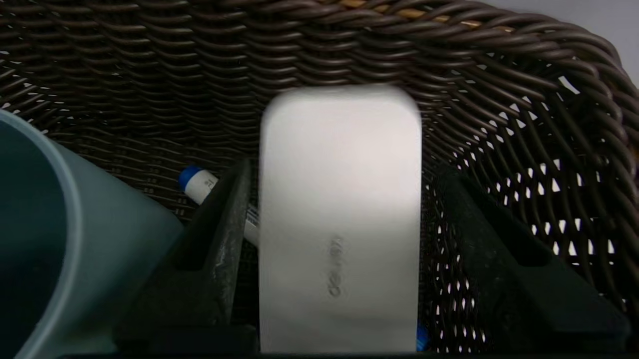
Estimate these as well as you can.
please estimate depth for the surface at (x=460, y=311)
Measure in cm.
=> 15.2 cm from the camera.
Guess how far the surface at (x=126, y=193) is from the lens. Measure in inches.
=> 3.8 in or so.
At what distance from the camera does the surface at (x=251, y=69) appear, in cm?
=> That's 13.2 cm.
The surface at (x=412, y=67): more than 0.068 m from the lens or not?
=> Yep.
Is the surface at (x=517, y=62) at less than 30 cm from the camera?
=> Yep.
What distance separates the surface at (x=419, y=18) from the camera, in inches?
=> The surface at (x=419, y=18) sits about 4.2 in away.
